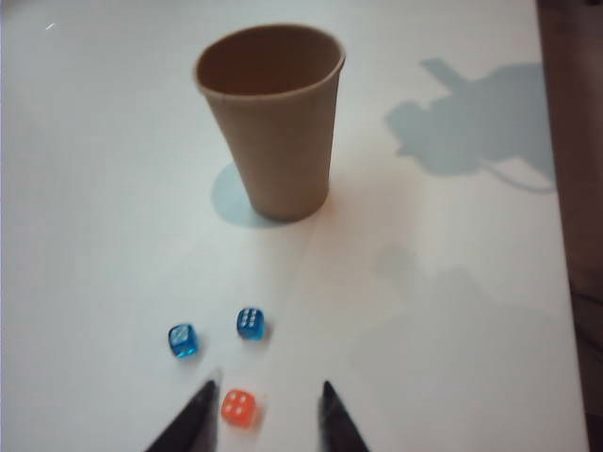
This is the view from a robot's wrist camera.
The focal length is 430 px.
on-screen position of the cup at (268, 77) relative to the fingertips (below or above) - above
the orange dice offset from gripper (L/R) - left 2.2 centimeters
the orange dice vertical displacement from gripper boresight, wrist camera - down 7.8 centimeters
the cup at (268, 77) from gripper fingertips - 20.7 centimeters
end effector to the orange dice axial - 6.0 centimeters
